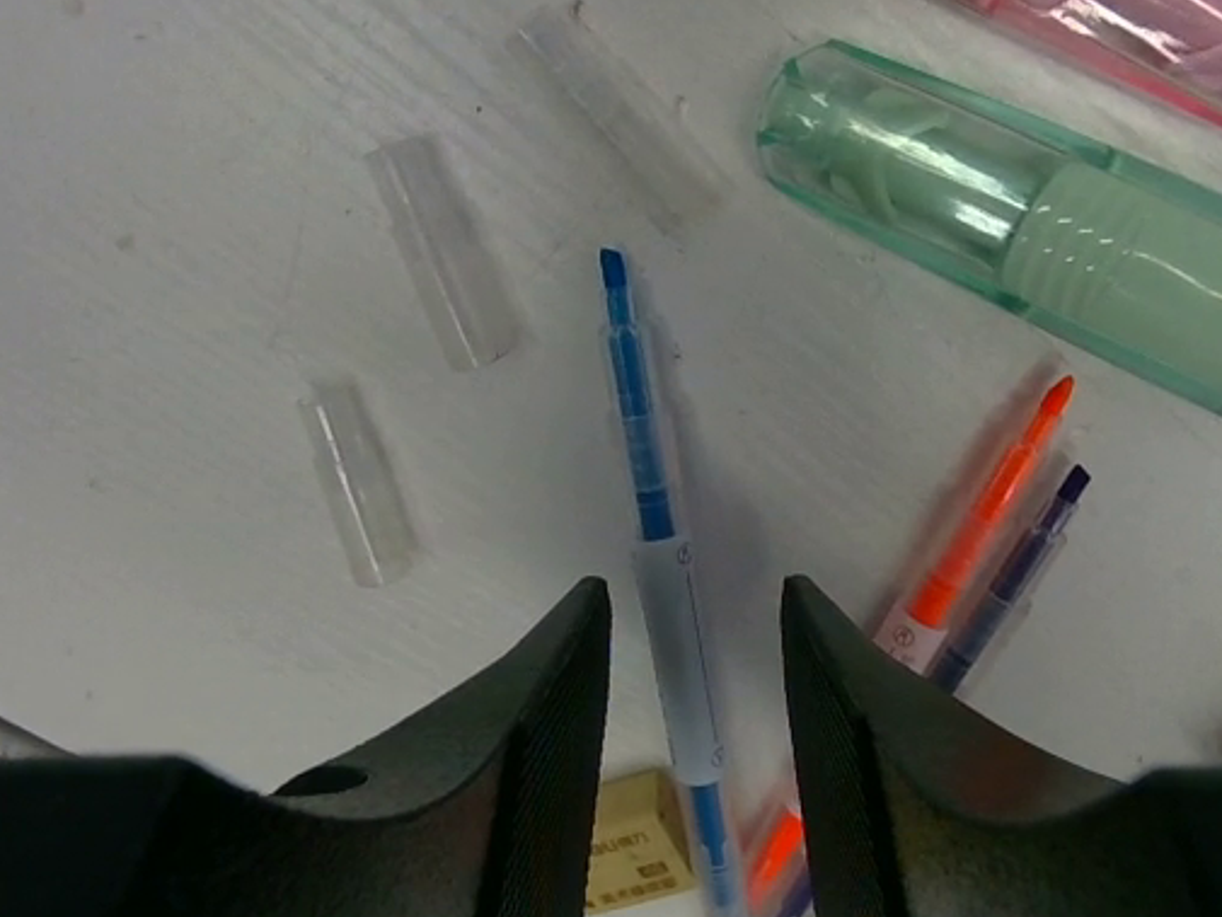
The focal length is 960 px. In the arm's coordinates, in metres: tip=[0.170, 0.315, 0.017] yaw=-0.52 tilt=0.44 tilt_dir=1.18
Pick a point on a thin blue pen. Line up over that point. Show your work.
Thin blue pen: pixel (666, 521)
Going straight down, the gripper lands at: (698, 545)
Error right in the picture: about -0.005 m
Error up in the picture: about 0.005 m
Picture right, in the arm's axes = (cos(yaw), sin(yaw)) = (cos(-0.52), sin(-0.52)) = (0.868, -0.497)
Picture up, in the arm's axes = (-sin(yaw), cos(yaw)) = (0.497, 0.868)
Move = error right * picture right + error up * picture up = -0.005 * (0.868, -0.497) + 0.005 * (0.497, 0.868) = (-0.002, 0.007) m
Goal = tip + move = (0.170, 0.315) + (-0.002, 0.007) = (0.168, 0.322) m
Length of the move = sqrt((-0.002)^2 + 0.007^2) = 0.007 m
Lined up before the move (within 0.02 m)? 0.007 < 0.02, so yes
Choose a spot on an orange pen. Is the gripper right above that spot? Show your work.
Orange pen: pixel (988, 504)
Going straight down, the gripper lands at: (698, 545)
Error right in the picture: about 0.047 m
Error up in the picture: about 0.009 m
Picture right, in the arm's axes = (cos(yaw), sin(yaw)) = (cos(-0.52), sin(-0.52)) = (0.868, -0.497)
Picture up, in the arm's axes = (-sin(yaw), cos(yaw)) = (0.497, 0.868)
Move = error right * picture right + error up * picture up = 0.047 * (0.868, -0.497) + 0.009 * (0.497, 0.868) = (0.045, -0.016) m
Goal = tip + move = (0.170, 0.315) + (0.045, -0.016) = (0.215, 0.299) m
Length of the move = sqrt(0.045^2 + (-0.016)^2) = 0.048 m
Lined up (within 0.02 m)? 0.048 >= 0.02, so no
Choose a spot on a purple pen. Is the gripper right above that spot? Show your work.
Purple pen: pixel (1029, 562)
Going straight down, the gripper lands at: (698, 545)
Error right in the picture: about 0.054 m
Error up in the picture: about -0.002 m
Picture right, in the arm's axes = (cos(yaw), sin(yaw)) = (cos(-0.52), sin(-0.52)) = (0.868, -0.497)
Picture up, in the arm's axes = (-sin(yaw), cos(yaw)) = (0.497, 0.868)
Move = error right * picture right + error up * picture up = 0.054 * (0.868, -0.497) + (-0.002) * (0.497, 0.868) = (0.046, -0.029) m
Goal = tip + move = (0.170, 0.315) + (0.046, -0.029) = (0.216, 0.286) m
Length of the move = sqrt(0.046^2 + (-0.029)^2) = 0.054 m
Lined up (within 0.02 m)? 0.054 >= 0.02, so no
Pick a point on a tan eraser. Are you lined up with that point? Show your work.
Tan eraser: pixel (640, 857)
Going straight down, the gripper lands at: (698, 545)
Error right in the picture: about -0.011 m
Error up in the picture: about -0.066 m
Picture right, in the arm's axes = (cos(yaw), sin(yaw)) = (cos(-0.52), sin(-0.52)) = (0.868, -0.497)
Picture up, in the arm's axes = (-sin(yaw), cos(yaw)) = (0.497, 0.868)
Move = error right * picture right + error up * picture up = -0.011 * (0.868, -0.497) + (-0.066) * (0.497, 0.868) = (-0.042, -0.052) m
Goal = tip + move = (0.170, 0.315) + (-0.042, -0.052) = (0.128, 0.263) m
Length of the move = sqrt((-0.042)^2 + (-0.052)^2) = 0.067 m
Lined up (within 0.02 m)? 0.067 >= 0.02, so no
